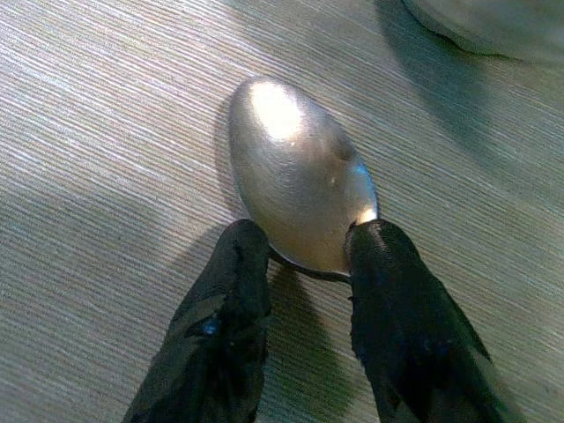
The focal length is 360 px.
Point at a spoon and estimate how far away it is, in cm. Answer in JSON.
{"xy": [304, 184], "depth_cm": 11.3}
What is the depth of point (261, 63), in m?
0.120
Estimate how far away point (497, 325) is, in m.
0.106
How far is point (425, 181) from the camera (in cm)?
11.5
